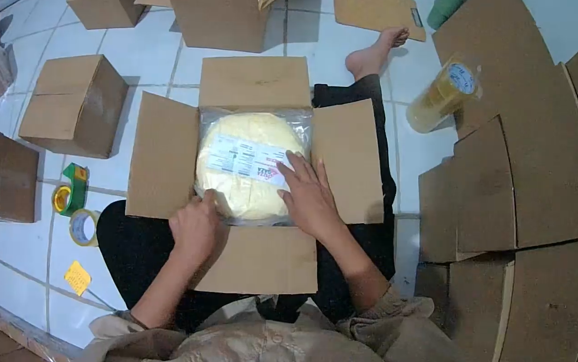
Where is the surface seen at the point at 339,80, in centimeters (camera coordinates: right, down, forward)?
(14.0, -26.5, 71.0)

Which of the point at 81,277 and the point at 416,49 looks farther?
the point at 416,49

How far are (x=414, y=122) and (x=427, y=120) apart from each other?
0.043 metres

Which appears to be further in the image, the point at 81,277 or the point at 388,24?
the point at 388,24

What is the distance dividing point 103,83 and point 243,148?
40.9 cm

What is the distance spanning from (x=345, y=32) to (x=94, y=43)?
0.826m

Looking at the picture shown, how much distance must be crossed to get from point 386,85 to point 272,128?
0.428 metres

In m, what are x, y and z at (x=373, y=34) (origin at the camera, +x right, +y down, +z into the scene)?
(0.286, -0.460, 0.785)

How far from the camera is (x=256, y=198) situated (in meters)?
0.490

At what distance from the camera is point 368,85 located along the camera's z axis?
683 mm

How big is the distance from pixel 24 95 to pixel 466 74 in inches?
51.92

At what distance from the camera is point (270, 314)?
42.5 cm

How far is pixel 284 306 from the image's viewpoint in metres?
0.446

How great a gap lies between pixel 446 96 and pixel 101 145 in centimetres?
84.6

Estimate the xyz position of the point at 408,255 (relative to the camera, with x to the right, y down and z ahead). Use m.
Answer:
(0.305, 0.189, 0.648)

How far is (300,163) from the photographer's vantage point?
48.4 cm

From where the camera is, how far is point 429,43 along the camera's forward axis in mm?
791

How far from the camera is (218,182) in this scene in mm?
487

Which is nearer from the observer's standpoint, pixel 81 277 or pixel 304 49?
pixel 81 277

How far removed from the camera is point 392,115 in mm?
725

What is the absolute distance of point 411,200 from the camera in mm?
672
